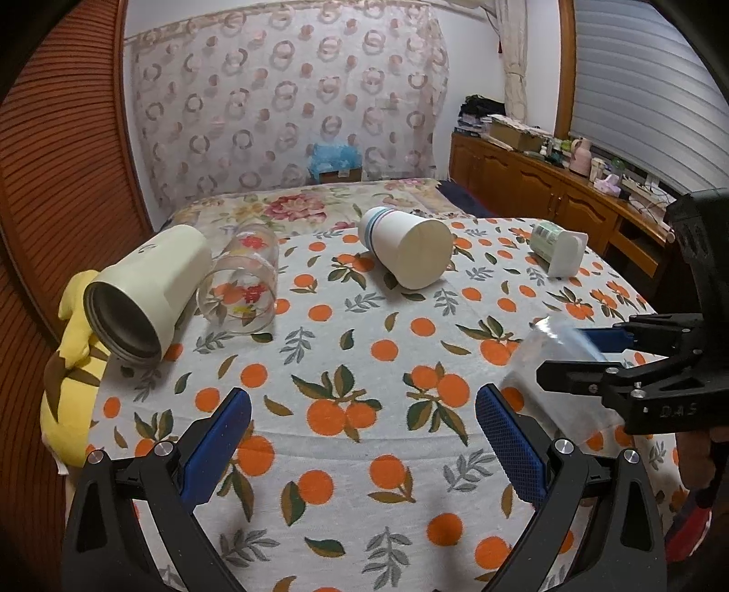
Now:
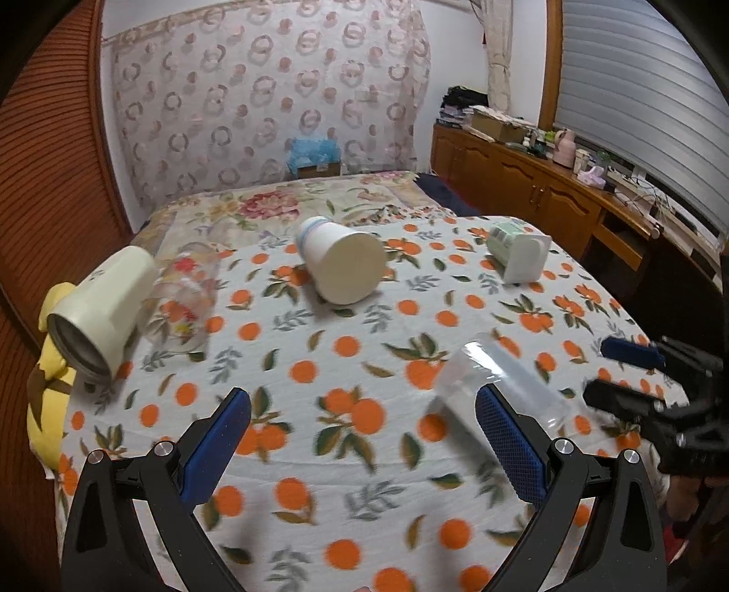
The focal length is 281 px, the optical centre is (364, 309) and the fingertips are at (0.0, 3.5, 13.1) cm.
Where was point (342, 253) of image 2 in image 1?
[418, 239]
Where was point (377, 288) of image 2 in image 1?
[442, 276]
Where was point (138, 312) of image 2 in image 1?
[192, 291]
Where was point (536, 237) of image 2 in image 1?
[576, 235]
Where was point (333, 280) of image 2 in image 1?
[407, 265]
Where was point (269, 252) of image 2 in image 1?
[326, 241]
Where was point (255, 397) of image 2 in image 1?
[335, 377]
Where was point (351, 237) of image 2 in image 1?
[426, 224]
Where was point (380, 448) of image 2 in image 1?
[469, 419]
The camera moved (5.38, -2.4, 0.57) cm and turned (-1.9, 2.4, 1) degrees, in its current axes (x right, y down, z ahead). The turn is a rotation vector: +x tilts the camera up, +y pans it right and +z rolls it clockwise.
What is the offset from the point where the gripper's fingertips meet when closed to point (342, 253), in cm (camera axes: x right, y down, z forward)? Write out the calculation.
Same point in image 1: (418, 239)
Lens distortion: small
With the camera's turn undone = (418, 239) rotated by (1.9, -2.4, -1) degrees = (405, 229)
Disparity in x = 405 - 342 = 63 px
Pixels from centre = 405 - 364 = 41 px
Depth = (focal length × move right - pixels from centre × move ahead) / disparity = (281 × 5.38 - 41 × 0.57) / 63 = (1511.78 - 23.37) / 63 = 1488.41 / 63 = 23.6 cm
Right of the camera = (x - centre x) × depth / focal length = (342 - 364) × 23.6 / 281 = -1.8 cm
Down from the camera = (y - centre y) × depth / focal length = (253 - 309) × 23.6 / 281 = -4.7 cm
From the fingertips = (right, down, depth) - fingertips = (-1.8, -4.7, 23.6) - (0.0, 3.5, 13.1) = (-1.8, -8.2, 10.5) cm
Between the fingers? no
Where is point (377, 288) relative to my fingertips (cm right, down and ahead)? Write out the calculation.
Same point in image 1: (442, 276)
Lens distortion: small
With the camera's turn undone = (442, 276) rotated by (1.9, -2.4, -1) degrees = (429, 266)
Disparity in x = 429 - 377 = 52 px
Pixels from centre = 429 - 364 = 65 px
Depth = (focal length × move right - pixels from centre × move ahead) / disparity = (281 × 5.38 - 65 × 0.57) / 52 = (1511.78 - 37.05) / 52 = 1474.73 / 52 = 28.4 cm
Right of the camera = (x - centre x) × depth / focal length = (377 - 364) × 28.4 / 281 = 1.3 cm
Down from the camera = (y - centre y) × depth / focal length = (288 - 309) × 28.4 / 281 = -2.1 cm
From the fingertips = (right, down, depth) - fingertips = (1.3, -2.1, 28.4) - (0.0, 3.5, 13.1) = (1.3, -5.6, 15.3) cm
Between the fingers? no
